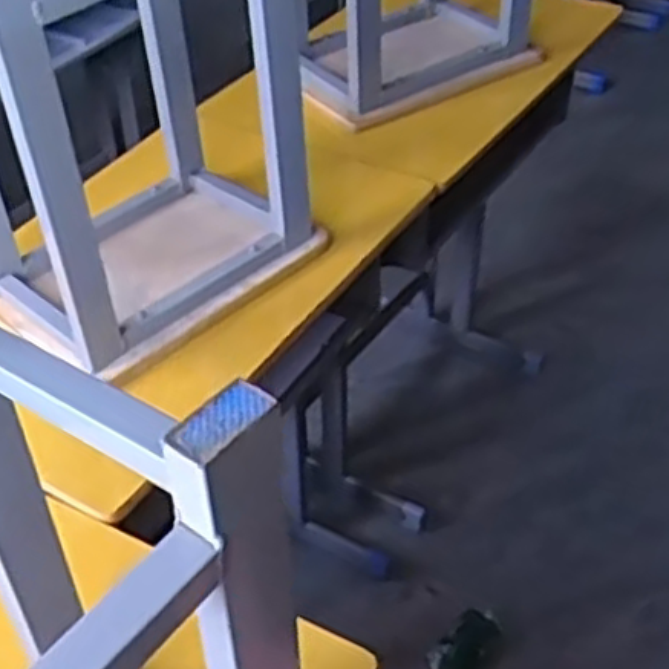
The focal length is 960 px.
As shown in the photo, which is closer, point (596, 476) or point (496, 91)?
point (496, 91)

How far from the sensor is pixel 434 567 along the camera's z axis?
1633mm

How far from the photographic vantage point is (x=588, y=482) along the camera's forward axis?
1784mm

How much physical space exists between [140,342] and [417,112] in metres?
0.565

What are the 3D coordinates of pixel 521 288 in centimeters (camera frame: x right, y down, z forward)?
(40.7, -10.0, 214.8)

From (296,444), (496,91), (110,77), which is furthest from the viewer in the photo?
(110,77)

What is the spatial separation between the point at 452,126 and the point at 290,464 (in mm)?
664

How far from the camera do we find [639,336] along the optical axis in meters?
2.107

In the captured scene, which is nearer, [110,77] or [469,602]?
[469,602]

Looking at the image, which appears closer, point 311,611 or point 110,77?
point 311,611

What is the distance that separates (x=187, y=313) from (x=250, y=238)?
0.451 feet

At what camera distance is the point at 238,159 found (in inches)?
51.37

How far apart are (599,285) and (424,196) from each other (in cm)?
115.1

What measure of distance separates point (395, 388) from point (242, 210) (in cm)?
92.4

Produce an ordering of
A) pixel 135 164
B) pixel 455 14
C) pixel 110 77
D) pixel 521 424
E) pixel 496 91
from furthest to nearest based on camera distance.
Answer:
pixel 110 77 → pixel 521 424 → pixel 455 14 → pixel 496 91 → pixel 135 164

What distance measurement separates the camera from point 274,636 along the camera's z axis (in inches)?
58.82

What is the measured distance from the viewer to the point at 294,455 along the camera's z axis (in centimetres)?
166.3

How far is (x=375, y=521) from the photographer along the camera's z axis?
5.538ft

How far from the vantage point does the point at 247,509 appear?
5.292 ft

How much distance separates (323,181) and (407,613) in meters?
0.768

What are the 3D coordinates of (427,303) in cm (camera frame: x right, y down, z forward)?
(19.2, -6.3, 202.0)

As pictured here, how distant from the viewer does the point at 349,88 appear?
1.304 m

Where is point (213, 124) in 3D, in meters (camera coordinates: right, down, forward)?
(-0.161, -0.277, 1.268)
